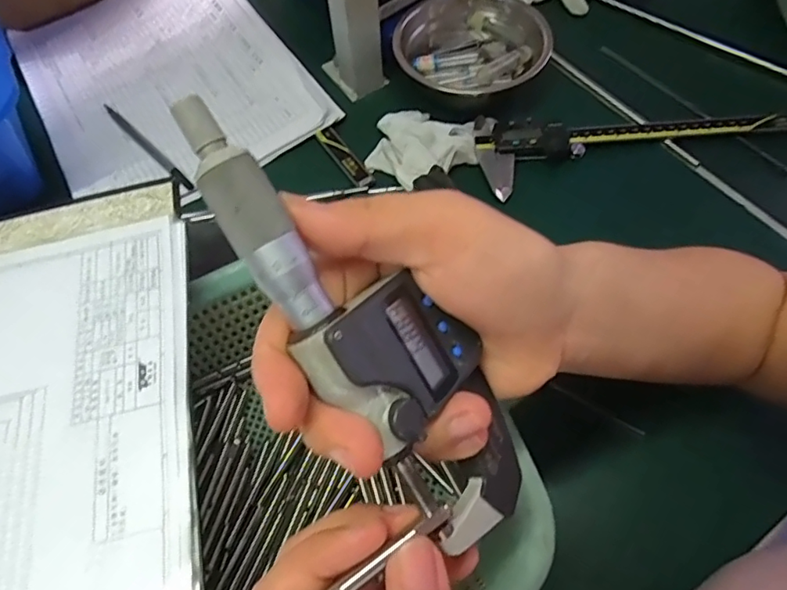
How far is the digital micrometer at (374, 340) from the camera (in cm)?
16.3
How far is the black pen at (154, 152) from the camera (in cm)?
47.3
